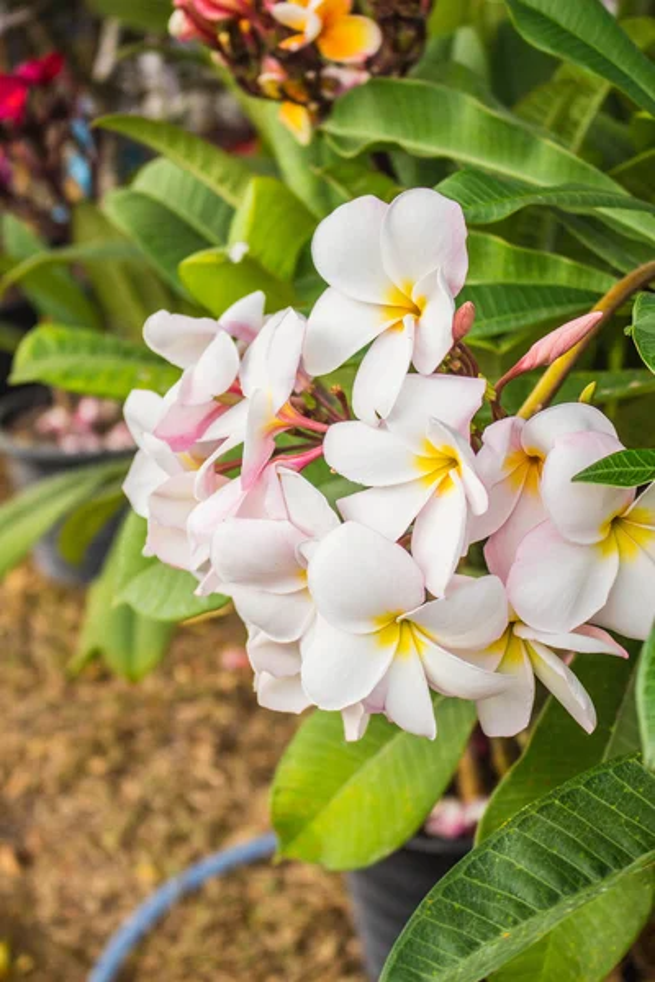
the dark plant pot seen at [397, 892] observed depth (m): 0.859
the white plumeria flower seen at [387, 292] tip-to-tip length (m): 0.067
